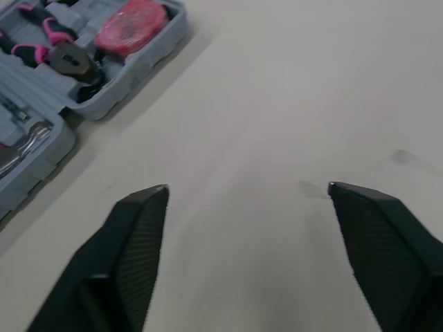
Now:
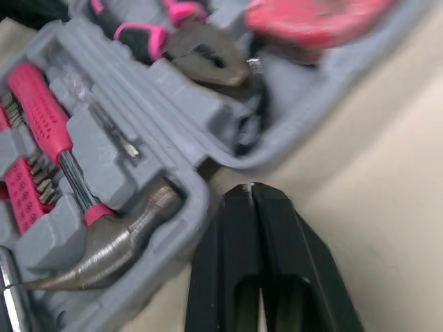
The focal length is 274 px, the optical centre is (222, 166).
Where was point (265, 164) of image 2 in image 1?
[95, 107]
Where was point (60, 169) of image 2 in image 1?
out of view
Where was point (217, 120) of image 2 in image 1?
[73, 91]
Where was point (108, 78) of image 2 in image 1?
[5, 75]
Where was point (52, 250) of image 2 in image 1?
out of view
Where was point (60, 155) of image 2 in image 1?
out of view
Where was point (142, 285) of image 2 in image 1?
[24, 171]
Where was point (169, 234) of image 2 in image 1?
[41, 144]
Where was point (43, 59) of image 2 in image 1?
out of view
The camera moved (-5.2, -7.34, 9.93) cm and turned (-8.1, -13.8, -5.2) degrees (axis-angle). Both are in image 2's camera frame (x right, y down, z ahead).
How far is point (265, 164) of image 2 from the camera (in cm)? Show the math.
Same point in image 1: (95, 107)
Lens distortion: small
Corrected for the turn = (95, 107) rotated by (8.1, 13.8, 5.2) degrees = (172, 63)
Disparity in y = 63 - 164 = -101 px
Pixels from centre = 63 - 166 = -103 px
Depth = (focal length * move down - pixels from centre * move ahead) / disparity = (274 * (-7.34) - (-103) * 9.93) / (-101) = (-2011.16 - (-1022.79)) / (-101) = -988.37 / (-101) = 9.8 cm
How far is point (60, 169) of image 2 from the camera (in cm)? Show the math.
Same point in image 1: out of view, so can't triangulate
Estimated depth ≈ 14.2 cm
